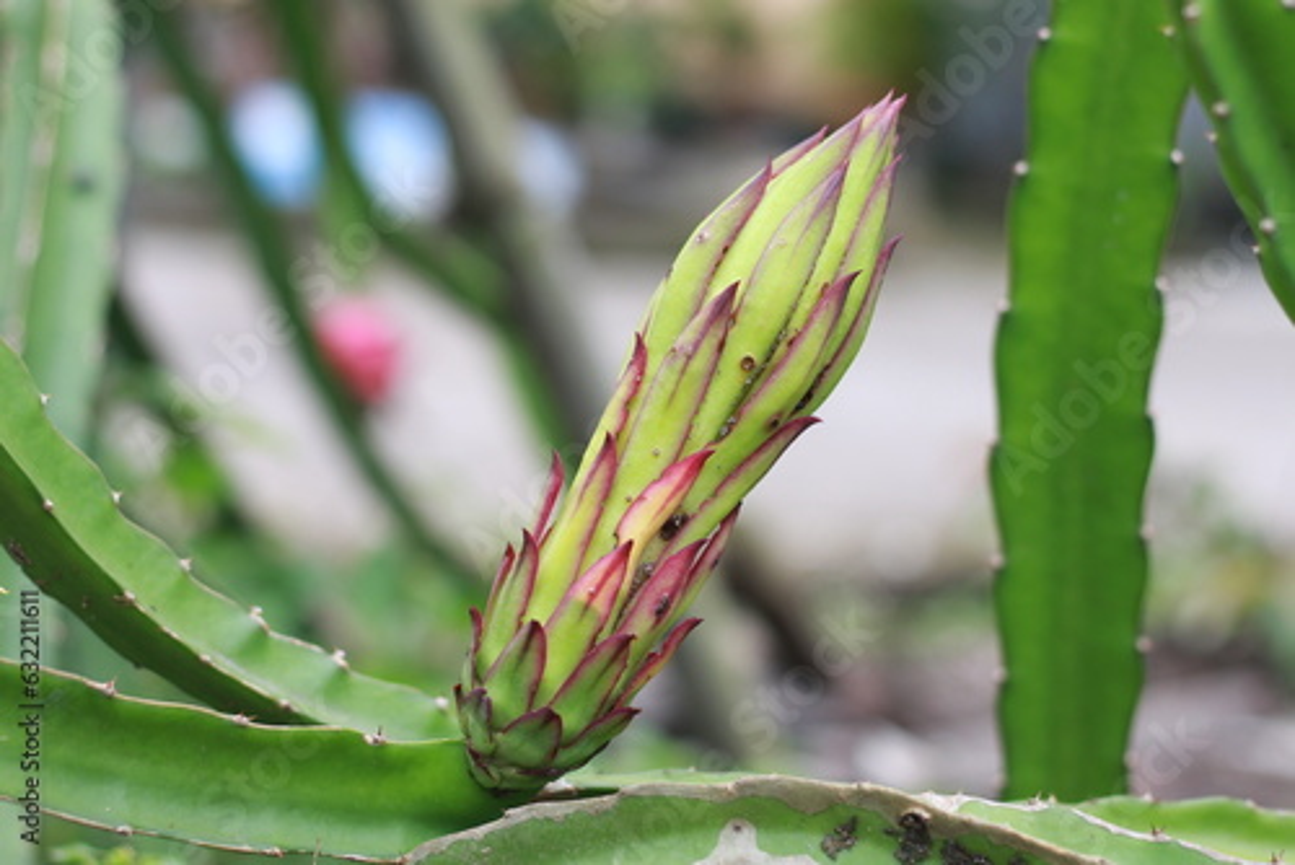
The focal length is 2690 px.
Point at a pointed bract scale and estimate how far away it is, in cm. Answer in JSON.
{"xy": [773, 301], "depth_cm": 67.6}
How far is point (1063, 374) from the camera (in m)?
0.909
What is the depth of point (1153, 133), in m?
0.885
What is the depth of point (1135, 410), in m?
0.899
